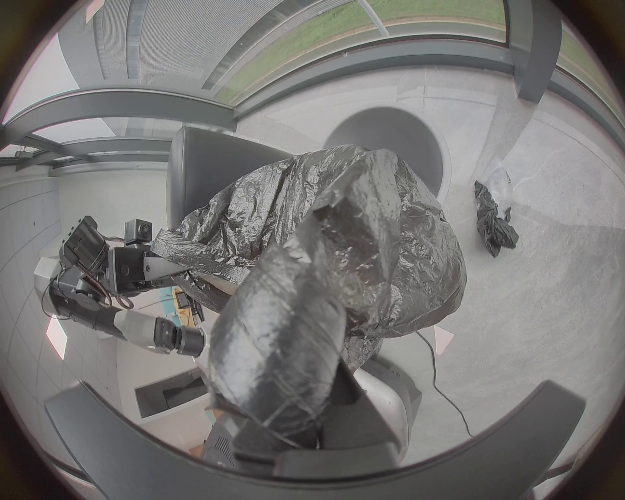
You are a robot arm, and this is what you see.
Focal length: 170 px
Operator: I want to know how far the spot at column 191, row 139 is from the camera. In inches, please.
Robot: 9.9 inches
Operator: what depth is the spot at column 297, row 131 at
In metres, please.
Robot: 0.609 metres
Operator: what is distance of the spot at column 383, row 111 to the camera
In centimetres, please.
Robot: 19.8 centimetres
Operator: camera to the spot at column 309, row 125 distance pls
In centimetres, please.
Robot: 56.5 centimetres
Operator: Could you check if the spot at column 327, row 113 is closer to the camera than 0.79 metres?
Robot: yes
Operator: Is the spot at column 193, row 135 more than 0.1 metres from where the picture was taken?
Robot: yes
